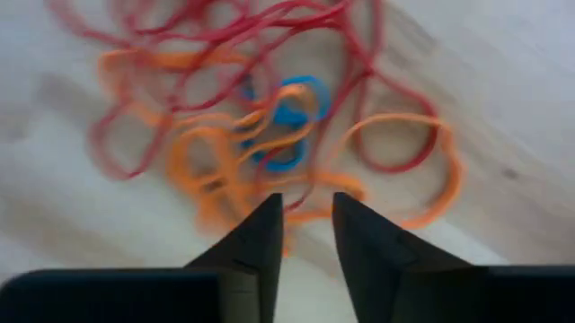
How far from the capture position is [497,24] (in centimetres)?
10.9

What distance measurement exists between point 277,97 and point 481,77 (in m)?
0.082

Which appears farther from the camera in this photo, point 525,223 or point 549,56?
point 525,223

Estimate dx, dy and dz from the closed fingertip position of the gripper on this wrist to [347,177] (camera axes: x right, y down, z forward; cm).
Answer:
(1.7, -1.1, 2.3)

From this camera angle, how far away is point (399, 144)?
127 mm

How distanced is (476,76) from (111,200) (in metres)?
0.176

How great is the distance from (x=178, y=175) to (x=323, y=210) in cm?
7.1

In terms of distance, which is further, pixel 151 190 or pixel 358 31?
pixel 151 190

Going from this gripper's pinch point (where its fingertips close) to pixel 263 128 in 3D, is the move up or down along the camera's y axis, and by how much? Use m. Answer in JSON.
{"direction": "up", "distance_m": 0.032}

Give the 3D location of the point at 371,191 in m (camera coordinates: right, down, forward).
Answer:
(0.039, 0.015, 0.135)

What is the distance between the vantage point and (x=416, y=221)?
0.137 meters

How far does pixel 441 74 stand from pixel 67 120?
0.166 metres

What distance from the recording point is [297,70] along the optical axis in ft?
0.392

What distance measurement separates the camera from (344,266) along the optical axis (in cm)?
9.4

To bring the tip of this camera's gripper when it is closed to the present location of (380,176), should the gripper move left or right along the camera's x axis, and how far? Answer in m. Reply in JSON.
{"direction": "right", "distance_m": 0.032}

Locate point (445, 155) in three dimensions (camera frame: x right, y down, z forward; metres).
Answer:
(0.069, -0.002, 0.127)

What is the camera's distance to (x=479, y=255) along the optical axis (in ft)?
0.465

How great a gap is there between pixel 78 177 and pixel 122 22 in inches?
3.10

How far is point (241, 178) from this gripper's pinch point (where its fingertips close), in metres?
0.040

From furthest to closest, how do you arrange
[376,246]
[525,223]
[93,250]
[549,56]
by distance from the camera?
[93,250]
[525,223]
[549,56]
[376,246]

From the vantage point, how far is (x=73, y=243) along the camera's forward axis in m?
0.158

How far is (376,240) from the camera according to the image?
0.233 ft

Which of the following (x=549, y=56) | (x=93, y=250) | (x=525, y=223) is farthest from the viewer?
(x=93, y=250)

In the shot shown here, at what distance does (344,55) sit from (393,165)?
53 mm

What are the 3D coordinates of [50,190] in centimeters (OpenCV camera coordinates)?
(-12.1, 1.6, 14.8)

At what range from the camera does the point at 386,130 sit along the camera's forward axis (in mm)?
125
